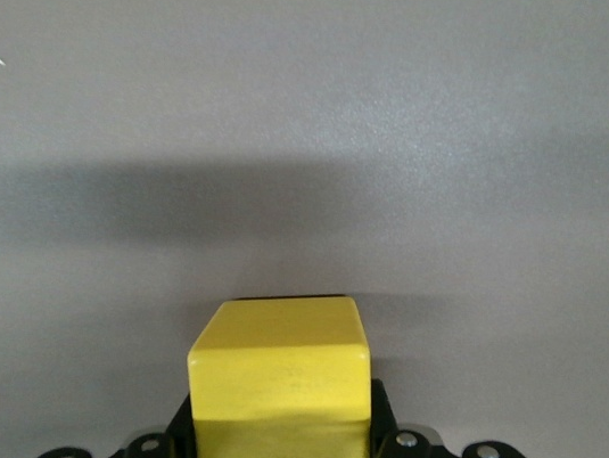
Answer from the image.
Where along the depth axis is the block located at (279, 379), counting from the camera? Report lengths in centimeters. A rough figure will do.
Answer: ~12 centimeters
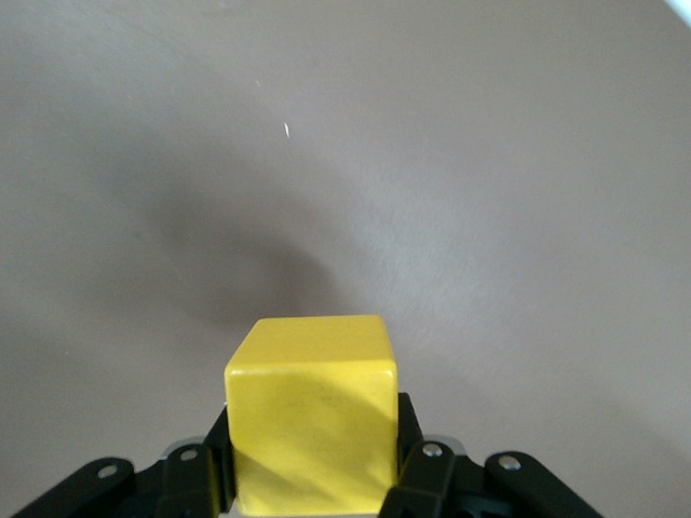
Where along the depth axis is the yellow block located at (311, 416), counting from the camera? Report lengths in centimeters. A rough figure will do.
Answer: ~12 centimeters
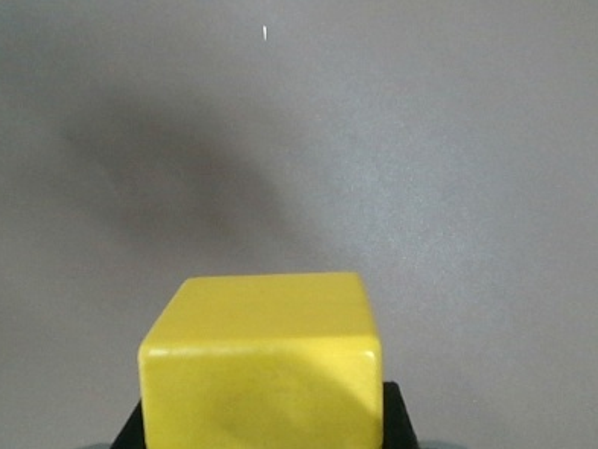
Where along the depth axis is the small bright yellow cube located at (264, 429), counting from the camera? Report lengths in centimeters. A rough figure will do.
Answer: ~12 centimeters
